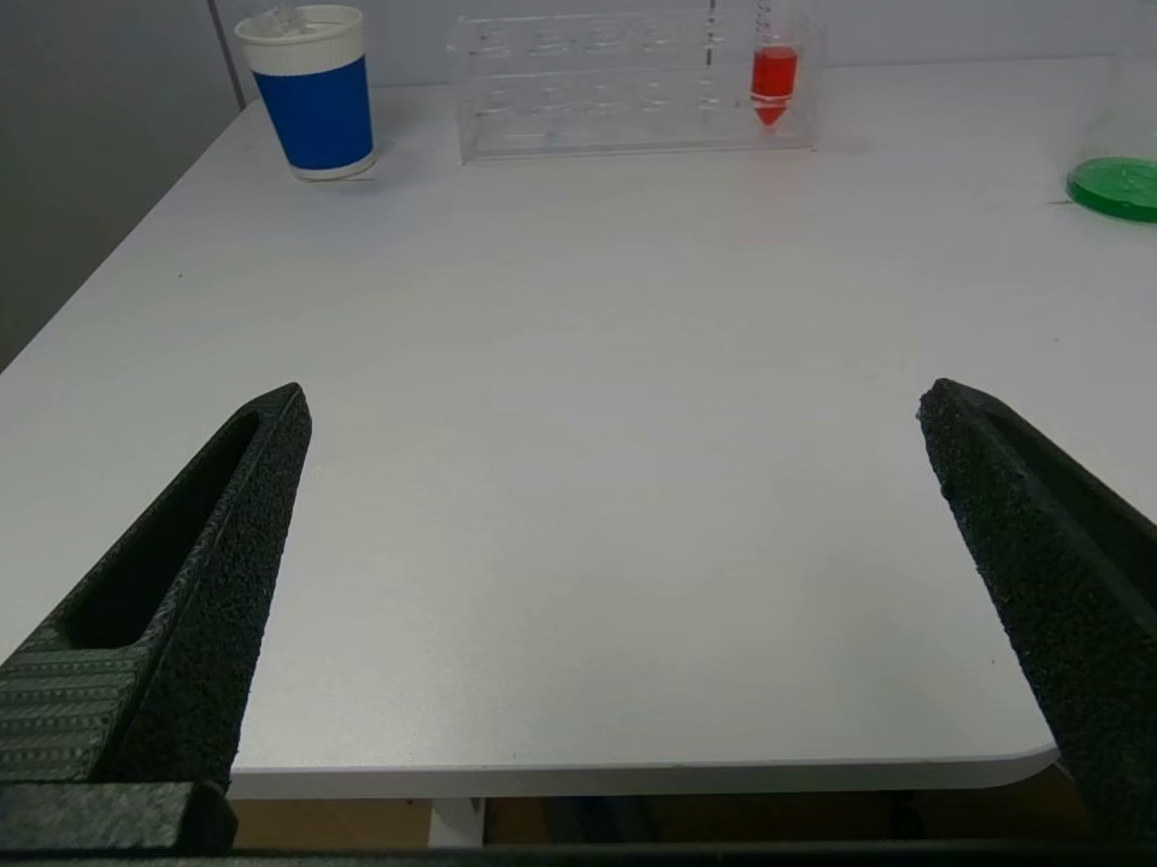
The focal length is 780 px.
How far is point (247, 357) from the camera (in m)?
0.37
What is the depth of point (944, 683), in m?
0.23
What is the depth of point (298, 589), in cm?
26.4
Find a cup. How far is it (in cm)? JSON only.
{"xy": [310, 55], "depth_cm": 46.9}
